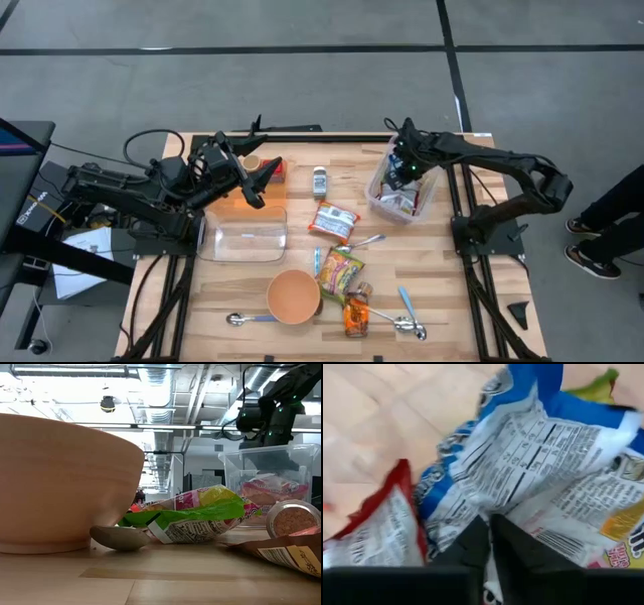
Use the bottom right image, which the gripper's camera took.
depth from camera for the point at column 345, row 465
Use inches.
Roughly 7.9 inches
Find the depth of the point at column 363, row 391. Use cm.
Roughly 19.3 centimeters
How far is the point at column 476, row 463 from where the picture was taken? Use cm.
Roughly 10.8 centimeters
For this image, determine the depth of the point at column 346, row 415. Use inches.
Roughly 7.8 inches
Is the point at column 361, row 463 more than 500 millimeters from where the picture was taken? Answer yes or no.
No
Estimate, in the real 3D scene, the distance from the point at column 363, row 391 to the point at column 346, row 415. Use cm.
Roughly 2.7 centimeters
